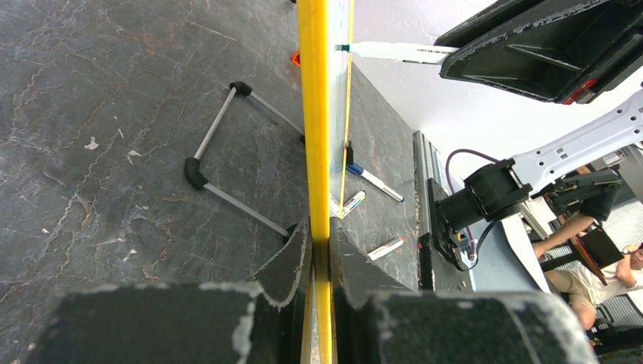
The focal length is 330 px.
Operator: the spot at pixel (616, 17) further than 0.094 meters from cam
Robot: yes
Operator: Based on this photo, what's the distance between the spot at pixel (369, 265) and the spot at pixel (506, 251)?
Robot: 0.871 meters
Operator: Okay, the spot at pixel (96, 231) versus the spot at pixel (506, 251): which one's closer to the camera?
Robot: the spot at pixel (96, 231)
Operator: Please give distance of the spot at pixel (261, 233) from the spot at pixel (613, 55).
Robot: 0.256 meters
Operator: Please report the distance between the lens and the spot at pixel (52, 191).
Robot: 0.179 meters
Operator: Of the spot at pixel (369, 265) and the spot at pixel (261, 233), which sits deeper in the scene?
Robot: the spot at pixel (261, 233)
